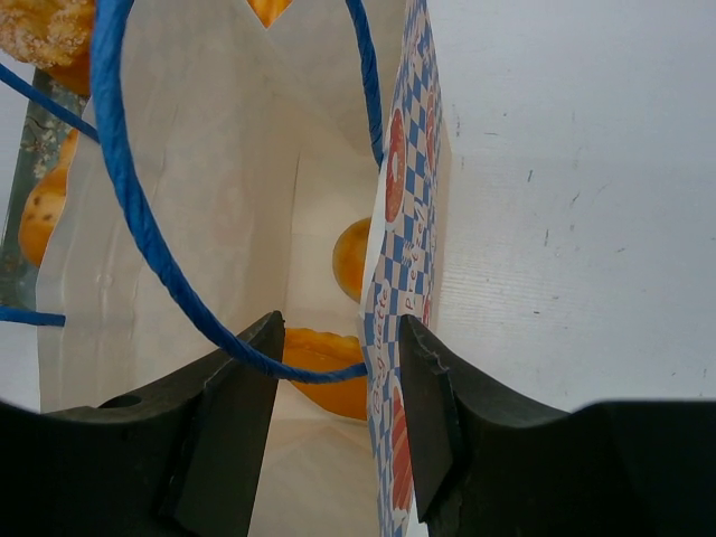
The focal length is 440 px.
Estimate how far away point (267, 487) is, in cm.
25.0
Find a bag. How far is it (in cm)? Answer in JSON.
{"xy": [250, 140], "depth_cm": 30.1}
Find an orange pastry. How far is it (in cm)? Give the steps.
Pixel: (349, 252)
Endpoints: (344, 292), (353, 224)
Size in the image = sqrt((353 - 344)**2 + (292 - 224)**2) = 69 px
True size ~ 6.2 cm
Distance = focal length * true size / size in the image = 440 * 6.2 / 69 = 39.5 cm
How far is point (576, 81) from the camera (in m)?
0.413
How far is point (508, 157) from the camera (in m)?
0.415
